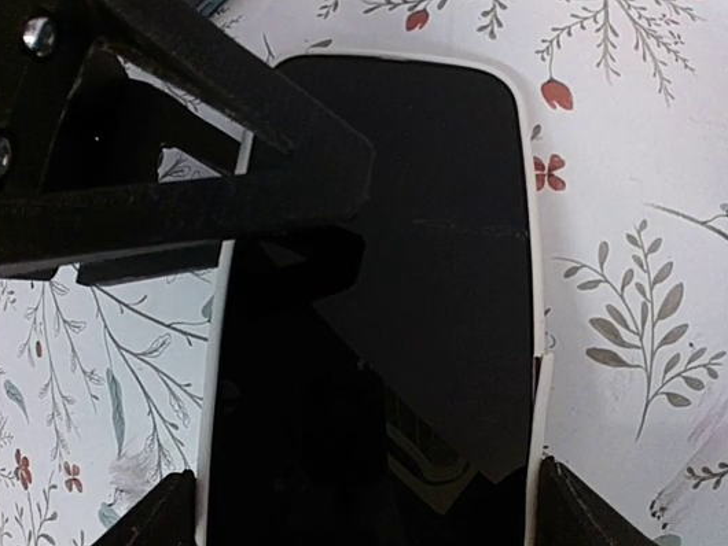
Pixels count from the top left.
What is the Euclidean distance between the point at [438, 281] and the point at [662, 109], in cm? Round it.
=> 9 centimetres
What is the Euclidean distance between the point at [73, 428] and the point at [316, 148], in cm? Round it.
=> 17 centimetres
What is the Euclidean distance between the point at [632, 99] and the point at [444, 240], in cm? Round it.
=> 8 centimetres
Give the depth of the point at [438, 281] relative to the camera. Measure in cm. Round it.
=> 10 centimetres
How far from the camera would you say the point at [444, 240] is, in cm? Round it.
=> 10 centimetres
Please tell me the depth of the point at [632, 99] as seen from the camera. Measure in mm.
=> 118 millimetres
